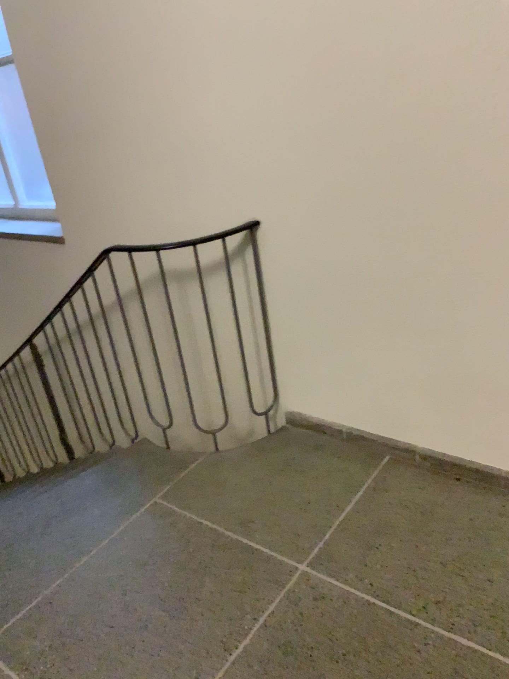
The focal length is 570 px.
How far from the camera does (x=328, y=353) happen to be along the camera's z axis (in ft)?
7.34

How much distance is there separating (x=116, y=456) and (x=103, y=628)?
947 mm

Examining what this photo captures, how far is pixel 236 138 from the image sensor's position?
2086 mm

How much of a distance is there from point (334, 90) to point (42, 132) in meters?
1.67

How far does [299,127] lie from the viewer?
191 cm

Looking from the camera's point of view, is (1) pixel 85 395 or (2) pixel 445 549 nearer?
(2) pixel 445 549

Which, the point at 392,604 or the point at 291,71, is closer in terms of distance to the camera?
the point at 392,604

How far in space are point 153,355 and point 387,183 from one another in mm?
1337

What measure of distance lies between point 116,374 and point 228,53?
1.51 meters

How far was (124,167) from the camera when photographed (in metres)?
2.52

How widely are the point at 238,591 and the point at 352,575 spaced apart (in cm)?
35

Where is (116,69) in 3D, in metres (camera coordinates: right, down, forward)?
(-0.56, -1.07, 2.31)

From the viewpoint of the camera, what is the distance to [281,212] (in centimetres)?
210

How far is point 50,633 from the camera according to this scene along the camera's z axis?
1.69m

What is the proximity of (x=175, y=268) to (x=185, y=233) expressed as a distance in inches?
8.2

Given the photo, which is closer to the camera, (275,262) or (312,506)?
(312,506)

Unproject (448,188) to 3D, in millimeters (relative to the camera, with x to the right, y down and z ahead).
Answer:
(579, -427, 1687)

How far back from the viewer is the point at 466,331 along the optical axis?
1.83 metres

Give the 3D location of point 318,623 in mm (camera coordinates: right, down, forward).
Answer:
(181, 812, 1583)

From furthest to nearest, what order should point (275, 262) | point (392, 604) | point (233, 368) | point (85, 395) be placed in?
point (85, 395) > point (233, 368) > point (275, 262) > point (392, 604)

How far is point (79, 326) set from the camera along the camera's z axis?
315 centimetres

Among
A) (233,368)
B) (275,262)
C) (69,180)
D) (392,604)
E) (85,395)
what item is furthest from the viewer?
(85,395)

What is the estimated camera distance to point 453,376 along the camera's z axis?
193 cm
